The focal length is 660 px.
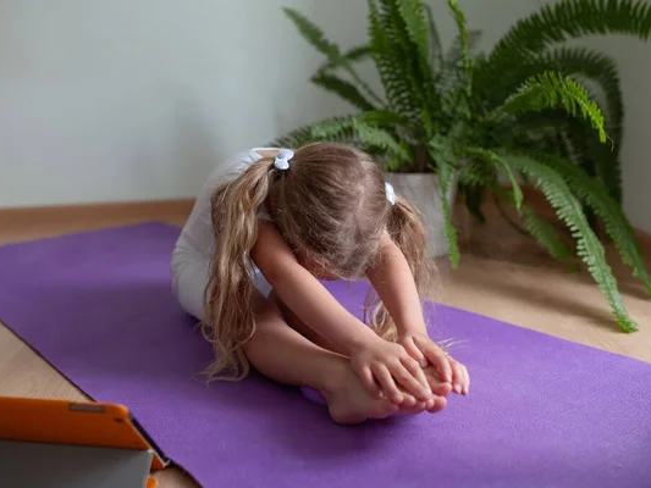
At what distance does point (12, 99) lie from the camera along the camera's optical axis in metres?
1.97

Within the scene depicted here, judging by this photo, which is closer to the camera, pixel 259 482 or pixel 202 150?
pixel 259 482

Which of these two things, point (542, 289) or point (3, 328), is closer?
point (3, 328)

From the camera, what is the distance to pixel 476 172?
162 centimetres

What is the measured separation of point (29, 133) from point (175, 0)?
0.62 meters

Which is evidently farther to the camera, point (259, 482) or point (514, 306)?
point (514, 306)

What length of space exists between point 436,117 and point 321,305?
0.90 meters

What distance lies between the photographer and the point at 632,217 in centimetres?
190

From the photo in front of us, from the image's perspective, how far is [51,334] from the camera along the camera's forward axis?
1200 millimetres

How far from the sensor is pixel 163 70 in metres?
2.11

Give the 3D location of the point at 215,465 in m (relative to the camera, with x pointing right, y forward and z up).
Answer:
(-0.13, 0.80, -0.27)

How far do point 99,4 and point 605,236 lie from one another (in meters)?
1.66

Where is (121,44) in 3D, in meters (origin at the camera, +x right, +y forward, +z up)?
(-0.64, 2.05, 0.63)

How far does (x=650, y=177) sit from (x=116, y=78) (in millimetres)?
1603

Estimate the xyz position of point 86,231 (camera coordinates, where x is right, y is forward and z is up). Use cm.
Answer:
(-73, 201, 4)

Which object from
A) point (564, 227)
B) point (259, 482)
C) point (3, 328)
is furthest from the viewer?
point (564, 227)

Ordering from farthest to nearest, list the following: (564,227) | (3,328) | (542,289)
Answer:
(564,227), (542,289), (3,328)

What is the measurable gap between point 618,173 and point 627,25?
413mm

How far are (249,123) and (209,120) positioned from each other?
0.14m

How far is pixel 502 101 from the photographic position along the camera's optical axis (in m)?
1.71

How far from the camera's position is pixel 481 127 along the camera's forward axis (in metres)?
1.65

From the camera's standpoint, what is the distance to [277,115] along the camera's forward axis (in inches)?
87.8

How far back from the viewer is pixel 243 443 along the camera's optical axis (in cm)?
85
